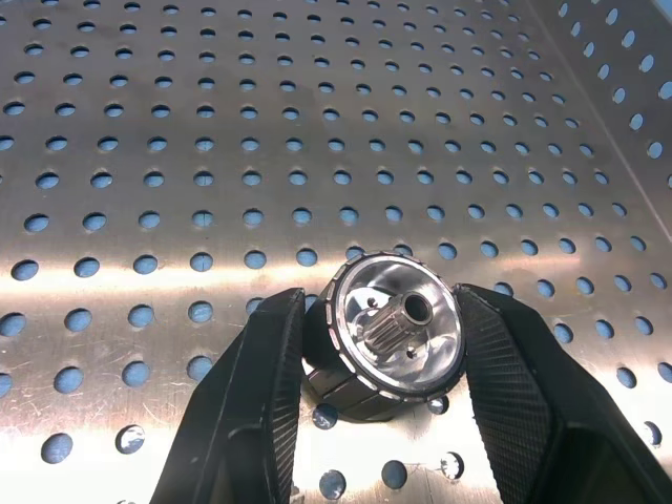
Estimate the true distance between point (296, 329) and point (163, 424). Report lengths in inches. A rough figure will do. 2 inches.
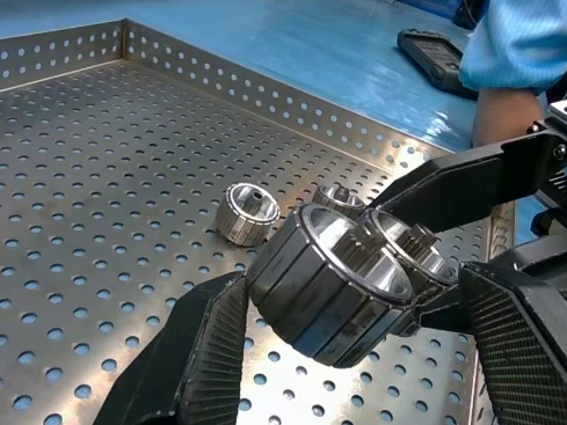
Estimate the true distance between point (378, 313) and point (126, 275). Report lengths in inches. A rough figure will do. 7 inches.
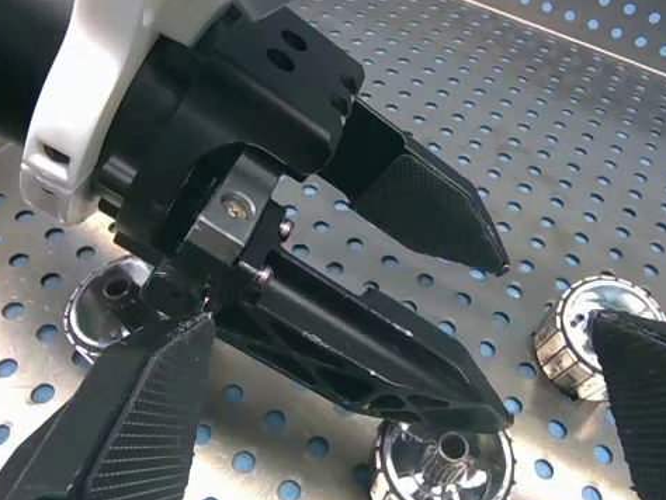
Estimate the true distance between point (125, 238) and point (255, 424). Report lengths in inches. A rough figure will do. 3 inches.
